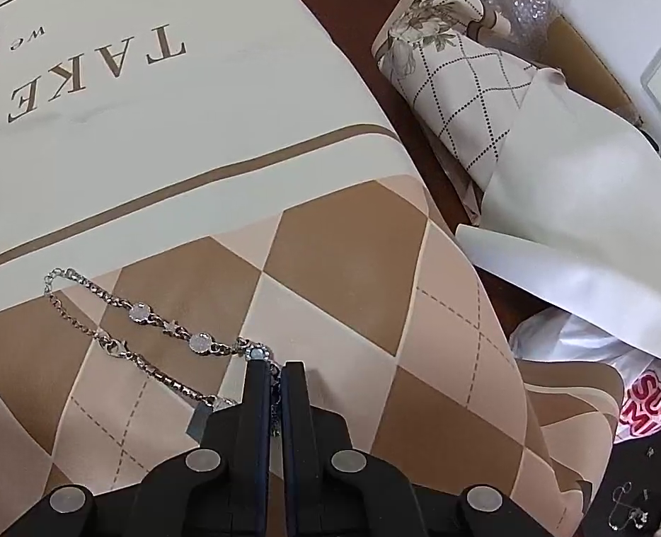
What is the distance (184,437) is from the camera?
12.2 cm

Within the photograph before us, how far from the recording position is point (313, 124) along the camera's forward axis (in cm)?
16.1

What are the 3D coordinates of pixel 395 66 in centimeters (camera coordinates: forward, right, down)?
(52.5, 9.1, -26.2)

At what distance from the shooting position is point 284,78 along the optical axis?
16.9cm

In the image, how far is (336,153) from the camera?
0.156 meters

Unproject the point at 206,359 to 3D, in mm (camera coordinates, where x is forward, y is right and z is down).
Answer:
(131, -38, 28)

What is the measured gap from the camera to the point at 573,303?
41.4 centimetres

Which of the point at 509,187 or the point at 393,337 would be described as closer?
the point at 393,337

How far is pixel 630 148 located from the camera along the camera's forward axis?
1.441ft

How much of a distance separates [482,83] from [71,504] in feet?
1.777

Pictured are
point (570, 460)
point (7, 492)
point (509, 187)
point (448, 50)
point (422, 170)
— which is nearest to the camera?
point (7, 492)

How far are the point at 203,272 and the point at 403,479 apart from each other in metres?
0.094

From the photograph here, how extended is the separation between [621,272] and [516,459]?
1.190 feet

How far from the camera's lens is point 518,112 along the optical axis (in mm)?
465

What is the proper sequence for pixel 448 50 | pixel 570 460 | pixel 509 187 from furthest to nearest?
pixel 448 50 > pixel 509 187 > pixel 570 460

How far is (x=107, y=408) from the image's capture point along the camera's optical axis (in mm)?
123

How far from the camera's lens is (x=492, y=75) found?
1.589 feet

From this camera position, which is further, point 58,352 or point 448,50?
point 448,50

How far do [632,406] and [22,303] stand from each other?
21.90 inches

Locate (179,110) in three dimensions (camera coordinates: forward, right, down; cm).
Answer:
(16.3, -6.0, -6.5)

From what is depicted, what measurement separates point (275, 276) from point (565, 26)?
67.5 cm

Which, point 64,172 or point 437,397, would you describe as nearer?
point 437,397

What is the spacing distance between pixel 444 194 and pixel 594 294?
26.4 centimetres
